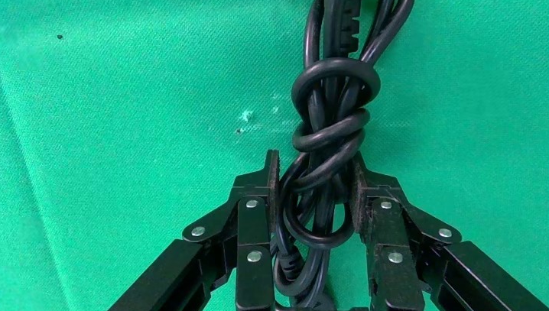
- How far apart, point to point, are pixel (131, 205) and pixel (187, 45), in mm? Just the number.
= 104
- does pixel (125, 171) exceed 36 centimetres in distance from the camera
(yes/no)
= No.
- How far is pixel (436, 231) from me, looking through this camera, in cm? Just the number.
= 10.8
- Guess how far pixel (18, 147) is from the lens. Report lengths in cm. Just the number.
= 21.2
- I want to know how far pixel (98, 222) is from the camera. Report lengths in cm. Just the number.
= 21.7
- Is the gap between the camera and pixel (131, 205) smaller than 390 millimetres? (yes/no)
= Yes.
